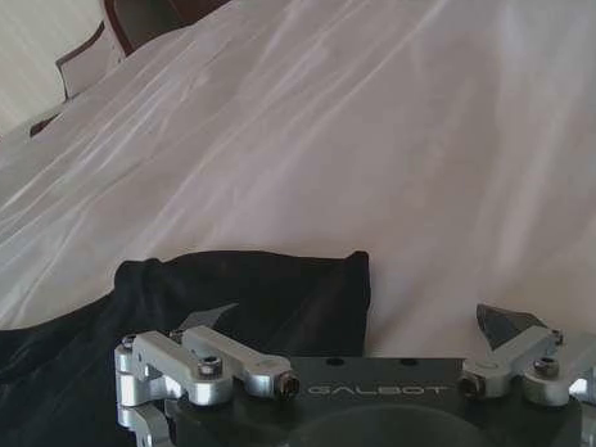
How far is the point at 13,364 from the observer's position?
0.327 metres

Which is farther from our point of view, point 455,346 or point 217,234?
point 217,234

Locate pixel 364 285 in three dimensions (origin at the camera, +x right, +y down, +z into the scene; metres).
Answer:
(0.030, 0.028, 0.228)

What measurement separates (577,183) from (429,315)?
0.292 ft

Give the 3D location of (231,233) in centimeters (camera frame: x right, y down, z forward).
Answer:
(-4.2, 0.6, 32.8)

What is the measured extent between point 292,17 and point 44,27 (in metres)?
3.395

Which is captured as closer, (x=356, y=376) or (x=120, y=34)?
(x=356, y=376)

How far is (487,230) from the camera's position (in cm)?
22.6

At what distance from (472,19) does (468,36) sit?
2.8 centimetres

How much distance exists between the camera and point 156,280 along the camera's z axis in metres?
0.310

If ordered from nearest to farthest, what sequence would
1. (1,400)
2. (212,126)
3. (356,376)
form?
(356,376), (1,400), (212,126)

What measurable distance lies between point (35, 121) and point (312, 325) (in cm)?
383.3

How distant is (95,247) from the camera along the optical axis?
0.414m

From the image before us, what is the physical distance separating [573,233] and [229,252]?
18.2 cm

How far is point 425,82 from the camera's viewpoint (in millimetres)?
359

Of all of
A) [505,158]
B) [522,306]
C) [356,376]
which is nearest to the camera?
[356,376]

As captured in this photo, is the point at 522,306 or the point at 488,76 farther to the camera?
the point at 488,76

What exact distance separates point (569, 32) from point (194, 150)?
333 millimetres

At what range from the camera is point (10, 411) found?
291 mm

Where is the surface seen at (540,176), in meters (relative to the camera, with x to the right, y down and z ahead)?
(0.115, -0.022, 0.230)

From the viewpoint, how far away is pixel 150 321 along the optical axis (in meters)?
0.286

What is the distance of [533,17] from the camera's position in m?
0.336

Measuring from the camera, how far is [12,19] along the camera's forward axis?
349.0cm
